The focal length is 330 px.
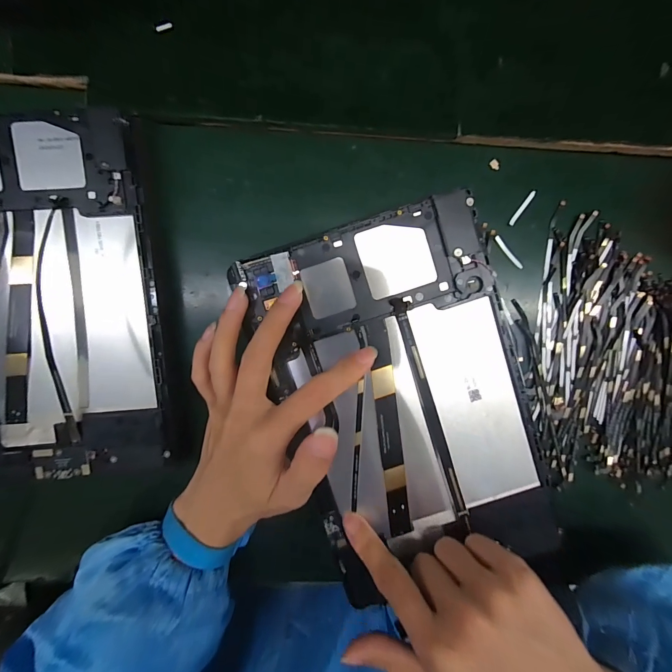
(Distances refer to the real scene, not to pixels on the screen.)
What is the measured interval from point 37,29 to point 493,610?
1.362ft

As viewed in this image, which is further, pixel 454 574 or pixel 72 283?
pixel 72 283

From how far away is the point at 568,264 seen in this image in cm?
25.7

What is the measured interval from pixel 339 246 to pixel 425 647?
21.1 centimetres

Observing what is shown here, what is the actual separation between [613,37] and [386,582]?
1.273 feet

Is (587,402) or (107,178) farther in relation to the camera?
(587,402)

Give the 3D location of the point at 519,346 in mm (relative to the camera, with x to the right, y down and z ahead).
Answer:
(145, 8, 262)

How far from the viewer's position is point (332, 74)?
8.93 inches

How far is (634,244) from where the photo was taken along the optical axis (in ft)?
0.854

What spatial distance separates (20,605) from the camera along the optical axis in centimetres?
31.3

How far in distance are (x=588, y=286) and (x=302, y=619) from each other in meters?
0.364

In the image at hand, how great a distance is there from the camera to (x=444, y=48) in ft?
0.744

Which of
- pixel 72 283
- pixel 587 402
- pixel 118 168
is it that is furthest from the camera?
pixel 587 402

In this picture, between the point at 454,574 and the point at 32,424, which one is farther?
the point at 32,424

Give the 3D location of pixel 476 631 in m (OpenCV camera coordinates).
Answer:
(0.065, 0.137, 0.154)

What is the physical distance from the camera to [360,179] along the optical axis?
0.247 meters

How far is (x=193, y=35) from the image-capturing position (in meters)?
0.223

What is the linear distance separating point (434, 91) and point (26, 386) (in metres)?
0.347

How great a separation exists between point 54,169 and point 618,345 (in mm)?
423

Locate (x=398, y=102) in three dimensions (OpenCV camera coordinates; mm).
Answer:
(44, -164, 232)

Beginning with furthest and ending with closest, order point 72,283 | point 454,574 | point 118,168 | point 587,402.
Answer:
point 587,402, point 72,283, point 118,168, point 454,574

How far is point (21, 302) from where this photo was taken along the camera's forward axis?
22.3cm

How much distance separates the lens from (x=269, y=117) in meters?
0.229
